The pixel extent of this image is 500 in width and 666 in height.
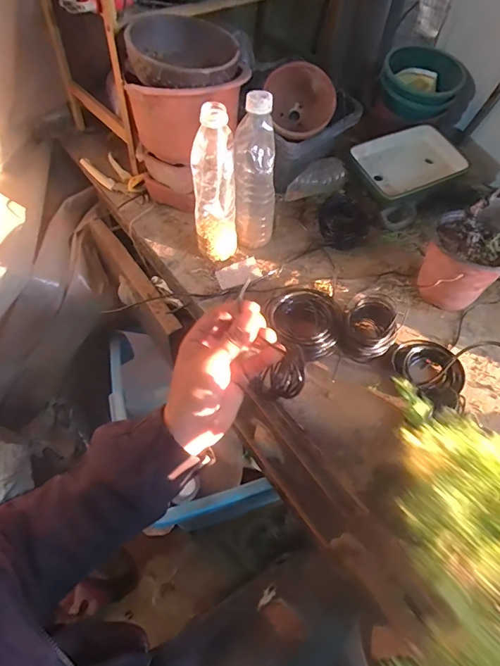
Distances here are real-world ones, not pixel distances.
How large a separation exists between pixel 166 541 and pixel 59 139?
2.839 ft

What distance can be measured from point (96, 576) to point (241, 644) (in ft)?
1.553

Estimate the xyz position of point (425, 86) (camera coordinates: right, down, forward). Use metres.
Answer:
(0.324, -0.455, 0.744)

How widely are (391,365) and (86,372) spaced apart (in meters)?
0.670

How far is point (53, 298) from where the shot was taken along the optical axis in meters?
0.678

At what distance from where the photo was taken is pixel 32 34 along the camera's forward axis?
621 mm

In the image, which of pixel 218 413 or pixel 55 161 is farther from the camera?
pixel 55 161

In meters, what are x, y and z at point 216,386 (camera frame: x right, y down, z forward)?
(-0.029, 0.046, 0.349)

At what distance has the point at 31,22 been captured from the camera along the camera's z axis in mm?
612

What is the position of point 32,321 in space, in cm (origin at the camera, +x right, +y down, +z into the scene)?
(-38.1, -2.0, 70.7)

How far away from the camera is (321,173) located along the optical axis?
676mm

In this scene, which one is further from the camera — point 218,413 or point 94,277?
point 94,277

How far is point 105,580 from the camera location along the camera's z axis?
2.753 feet

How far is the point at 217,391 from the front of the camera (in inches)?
13.80

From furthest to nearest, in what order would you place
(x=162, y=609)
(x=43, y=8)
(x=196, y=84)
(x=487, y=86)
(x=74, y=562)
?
(x=162, y=609), (x=487, y=86), (x=43, y=8), (x=196, y=84), (x=74, y=562)

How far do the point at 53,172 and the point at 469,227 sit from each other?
2.312ft

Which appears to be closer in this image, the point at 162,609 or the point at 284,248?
the point at 284,248

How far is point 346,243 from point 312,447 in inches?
13.24

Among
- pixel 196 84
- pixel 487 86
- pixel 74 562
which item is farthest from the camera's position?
pixel 487 86

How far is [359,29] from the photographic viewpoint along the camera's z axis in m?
0.860

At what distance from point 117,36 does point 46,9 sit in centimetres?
20.0

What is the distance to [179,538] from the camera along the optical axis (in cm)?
92.4

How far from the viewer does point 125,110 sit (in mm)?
608
